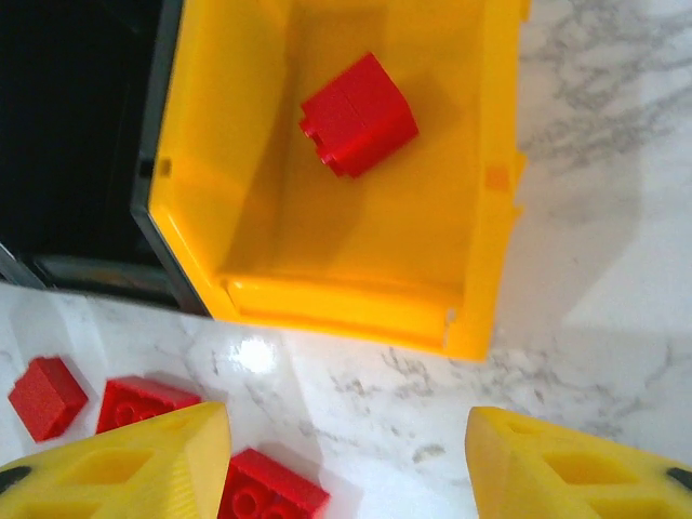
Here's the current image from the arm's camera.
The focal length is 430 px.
Does the yellow bin near x=390, y=254 lie more than 18 cm away from the gripper's fingertips in a direct line? Write 1 for yes and 0 for no.
0
Assess: does a 9 cm forward motion of the gripper leave the fingertips short of the red lego near x=359, y=119? Write 1 for yes and 0 for no.
1
To get to the yellow bin near x=390, y=254, what vertical direction in the photo does the red lego near x=359, y=119 need to move in?
Down
